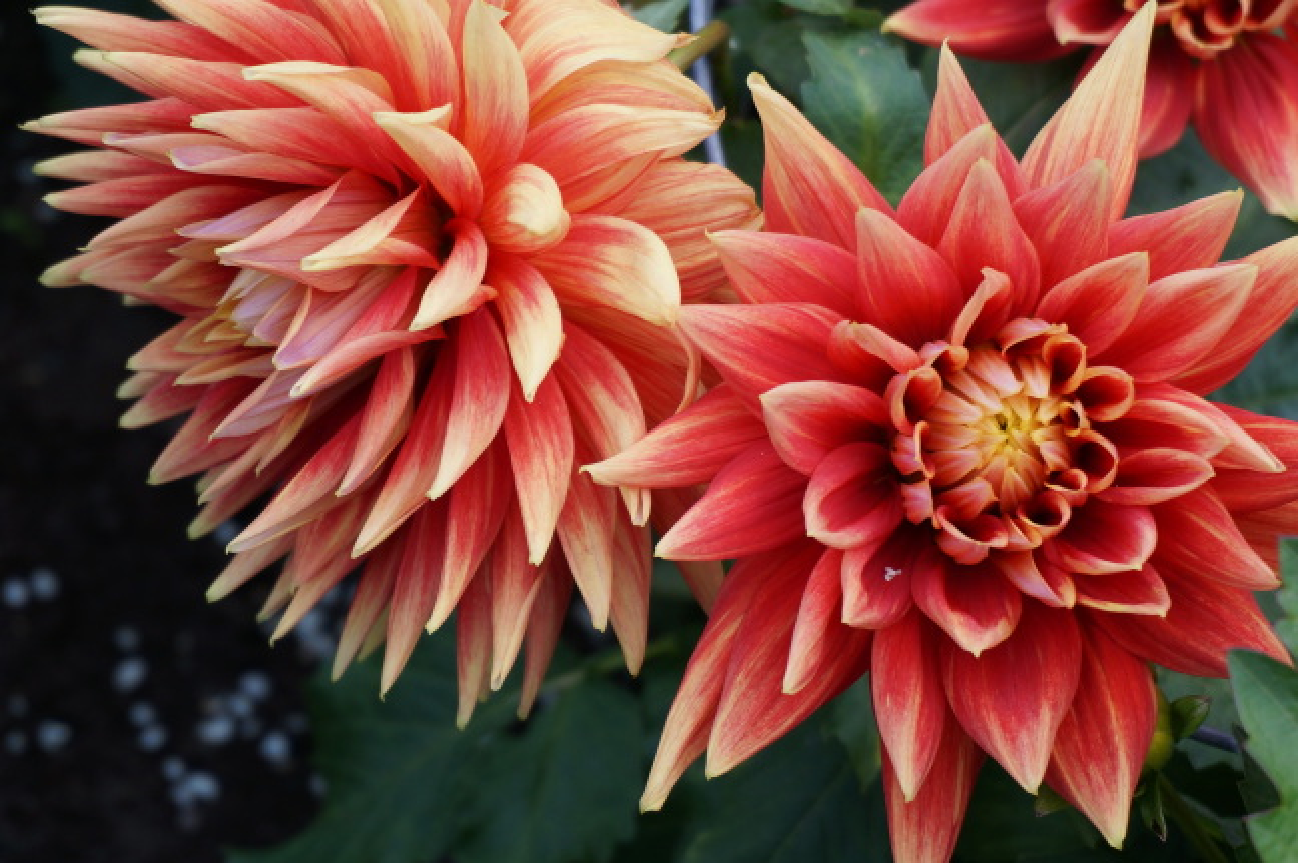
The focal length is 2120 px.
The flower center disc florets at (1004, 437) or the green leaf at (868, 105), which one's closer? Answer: flower center disc florets
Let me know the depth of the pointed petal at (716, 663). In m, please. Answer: 0.362
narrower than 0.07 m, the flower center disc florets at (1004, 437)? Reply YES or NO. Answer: YES
